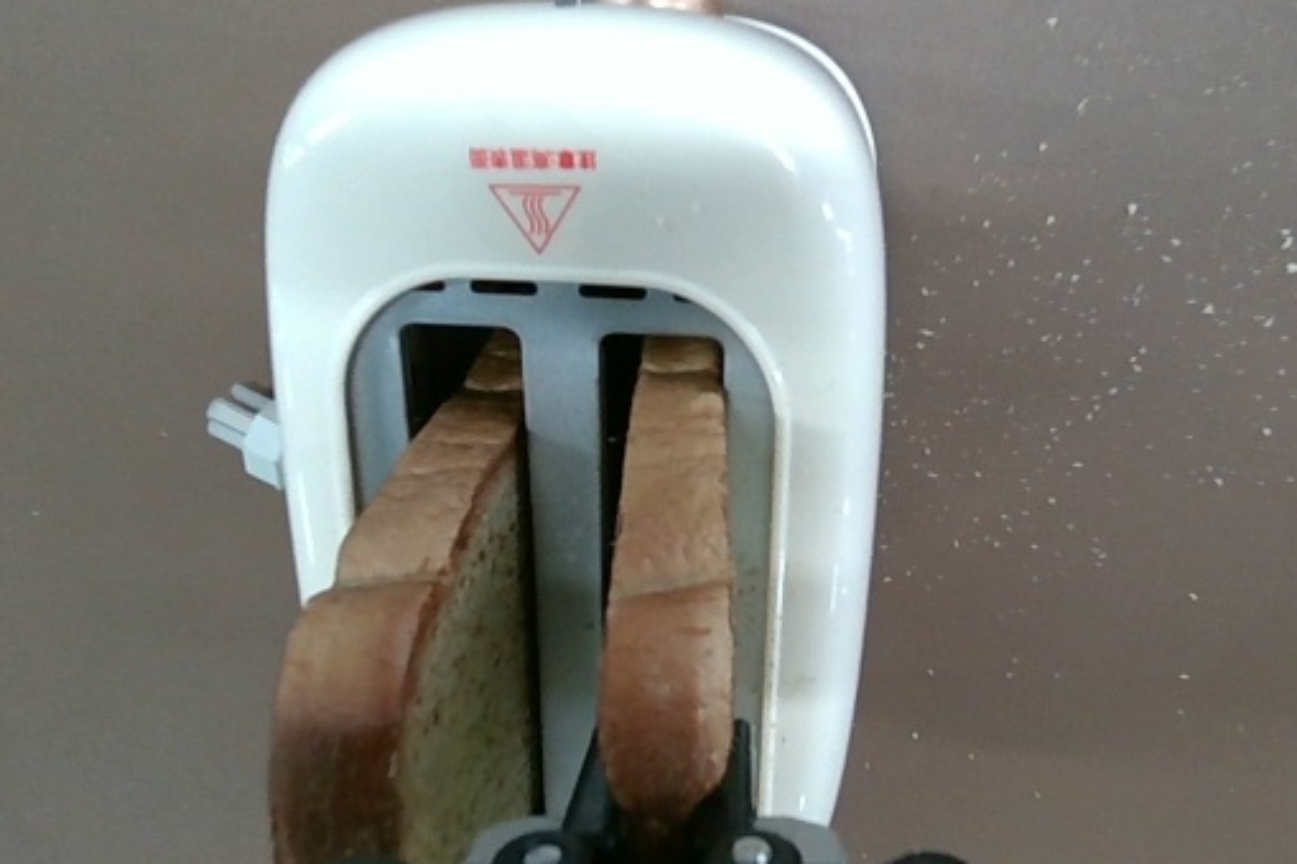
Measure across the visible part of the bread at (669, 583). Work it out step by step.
Real size: about 1.8 cm
Opposite edges: (612, 583), (732, 583)
Size in the image = 732 - 612 = 120 px
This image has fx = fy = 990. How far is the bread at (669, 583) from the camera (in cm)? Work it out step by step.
Distance = focal length * real size / size in the image = 990 * 1.8 / 120 = 14.8 cm
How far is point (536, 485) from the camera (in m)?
0.211
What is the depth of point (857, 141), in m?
0.192
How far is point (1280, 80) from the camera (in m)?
0.316
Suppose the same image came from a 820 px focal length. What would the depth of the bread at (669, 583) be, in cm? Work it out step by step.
Distance = focal length * real size / size in the image = 820 * 1.8 / 120 = 12.3 cm
